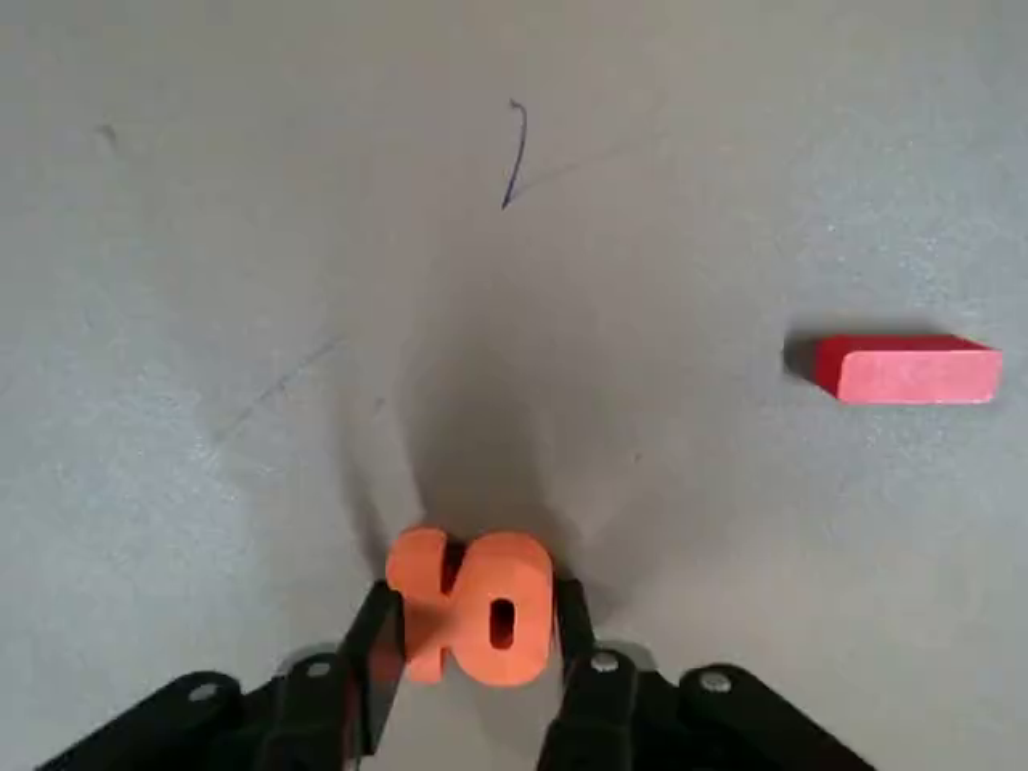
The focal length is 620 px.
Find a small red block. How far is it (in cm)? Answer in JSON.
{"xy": [908, 368], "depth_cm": 12.6}
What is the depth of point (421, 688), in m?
0.17
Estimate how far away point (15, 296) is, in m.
0.14
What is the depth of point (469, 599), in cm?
14.5
